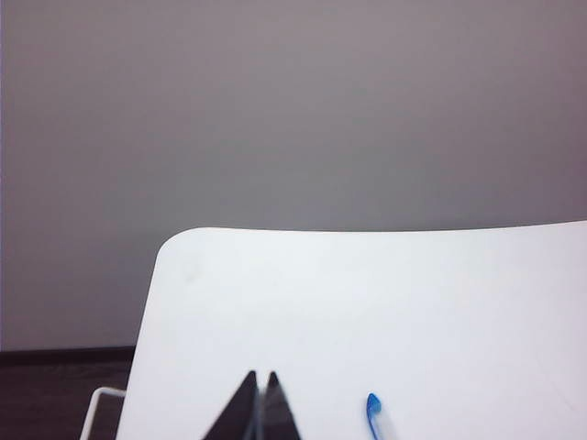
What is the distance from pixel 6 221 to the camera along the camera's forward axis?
824 millimetres

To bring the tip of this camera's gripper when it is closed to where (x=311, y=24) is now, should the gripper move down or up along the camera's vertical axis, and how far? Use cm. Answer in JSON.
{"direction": "up", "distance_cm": 34.4}

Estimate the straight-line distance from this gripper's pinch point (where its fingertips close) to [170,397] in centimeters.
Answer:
25.3

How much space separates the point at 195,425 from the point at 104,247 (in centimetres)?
68.9

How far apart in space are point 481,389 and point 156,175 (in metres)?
0.659

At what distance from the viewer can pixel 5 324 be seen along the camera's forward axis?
3.227 ft

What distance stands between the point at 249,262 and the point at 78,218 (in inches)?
21.93

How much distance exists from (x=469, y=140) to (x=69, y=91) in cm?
71.3

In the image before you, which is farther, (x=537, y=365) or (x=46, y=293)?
(x=46, y=293)

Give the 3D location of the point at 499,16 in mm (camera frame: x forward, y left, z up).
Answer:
(669, -317, 328)

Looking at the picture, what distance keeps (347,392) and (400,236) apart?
8.60 inches

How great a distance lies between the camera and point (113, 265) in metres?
0.918

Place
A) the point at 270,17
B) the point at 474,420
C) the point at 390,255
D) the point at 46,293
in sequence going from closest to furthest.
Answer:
1. the point at 474,420
2. the point at 390,255
3. the point at 270,17
4. the point at 46,293

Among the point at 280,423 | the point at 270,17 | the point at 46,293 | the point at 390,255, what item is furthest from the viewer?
the point at 46,293

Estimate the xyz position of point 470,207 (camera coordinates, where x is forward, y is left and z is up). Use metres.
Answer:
(0.905, -0.367, 0.029)

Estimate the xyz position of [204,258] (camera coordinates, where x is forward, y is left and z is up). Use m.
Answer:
(0.444, 0.104, -0.039)

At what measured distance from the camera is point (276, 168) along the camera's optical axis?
0.803 m

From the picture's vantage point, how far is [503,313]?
15.75 inches

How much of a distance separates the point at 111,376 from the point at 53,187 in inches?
20.85

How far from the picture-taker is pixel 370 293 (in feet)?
1.359

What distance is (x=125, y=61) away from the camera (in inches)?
26.05

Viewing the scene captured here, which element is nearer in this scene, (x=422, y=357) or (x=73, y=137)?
(x=422, y=357)

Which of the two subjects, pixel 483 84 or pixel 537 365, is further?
pixel 483 84

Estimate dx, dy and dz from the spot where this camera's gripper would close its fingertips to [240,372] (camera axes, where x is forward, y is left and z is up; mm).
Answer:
(239, 39, -83)

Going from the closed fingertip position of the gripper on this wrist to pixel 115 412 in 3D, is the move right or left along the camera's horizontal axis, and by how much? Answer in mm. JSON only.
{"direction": "left", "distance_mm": 130}

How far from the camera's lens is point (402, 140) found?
78.8 cm

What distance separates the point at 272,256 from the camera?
45.4 cm
